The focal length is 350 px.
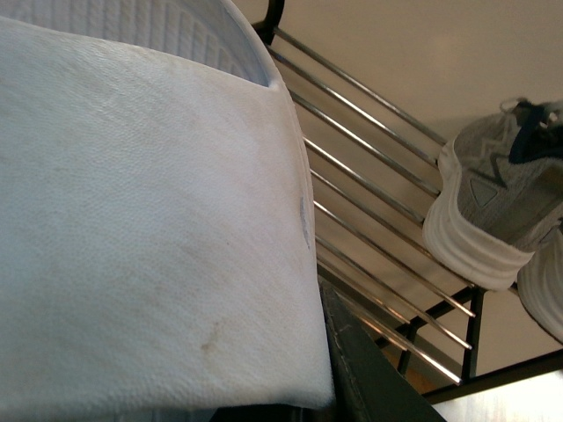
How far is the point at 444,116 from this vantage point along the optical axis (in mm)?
393

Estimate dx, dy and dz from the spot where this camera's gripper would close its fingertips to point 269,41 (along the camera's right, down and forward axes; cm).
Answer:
(-2.3, -24.2, 34.1)

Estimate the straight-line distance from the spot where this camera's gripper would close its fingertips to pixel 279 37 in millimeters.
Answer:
415

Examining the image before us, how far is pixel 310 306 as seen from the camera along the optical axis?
0.075 meters

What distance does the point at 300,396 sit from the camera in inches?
2.27

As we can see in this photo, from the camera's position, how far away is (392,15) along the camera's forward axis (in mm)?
368

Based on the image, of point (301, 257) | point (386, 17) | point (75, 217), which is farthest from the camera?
point (386, 17)

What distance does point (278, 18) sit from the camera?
16.48 inches

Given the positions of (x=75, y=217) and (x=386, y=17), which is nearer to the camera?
(x=75, y=217)

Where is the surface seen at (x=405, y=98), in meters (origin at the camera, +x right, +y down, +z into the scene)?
(0.144, -0.137, 0.406)

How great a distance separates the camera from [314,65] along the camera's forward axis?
43.4 centimetres

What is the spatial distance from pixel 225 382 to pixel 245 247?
2.2 centimetres

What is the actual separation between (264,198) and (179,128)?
0.020 metres

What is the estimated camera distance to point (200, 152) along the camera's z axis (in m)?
0.064

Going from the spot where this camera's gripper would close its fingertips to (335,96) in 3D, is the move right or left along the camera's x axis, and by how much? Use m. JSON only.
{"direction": "right", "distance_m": 0.060}

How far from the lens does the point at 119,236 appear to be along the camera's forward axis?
2.19 inches

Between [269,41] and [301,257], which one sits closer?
[301,257]

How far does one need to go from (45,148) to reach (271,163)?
0.041m

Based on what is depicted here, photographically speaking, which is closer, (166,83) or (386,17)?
(166,83)

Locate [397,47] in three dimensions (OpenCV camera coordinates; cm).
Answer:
(12.7, -18.5, 38.2)

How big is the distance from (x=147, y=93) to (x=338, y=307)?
5.9 cm

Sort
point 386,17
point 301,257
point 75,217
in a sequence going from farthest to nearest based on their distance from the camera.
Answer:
point 386,17 → point 301,257 → point 75,217

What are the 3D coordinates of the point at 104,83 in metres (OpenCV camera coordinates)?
(-0.031, -0.023, 0.061)

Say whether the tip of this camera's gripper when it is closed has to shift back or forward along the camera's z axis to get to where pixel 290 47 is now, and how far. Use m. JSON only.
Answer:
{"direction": "forward", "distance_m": 0.335}

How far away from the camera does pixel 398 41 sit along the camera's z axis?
37.9cm

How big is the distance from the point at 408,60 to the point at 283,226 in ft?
1.257
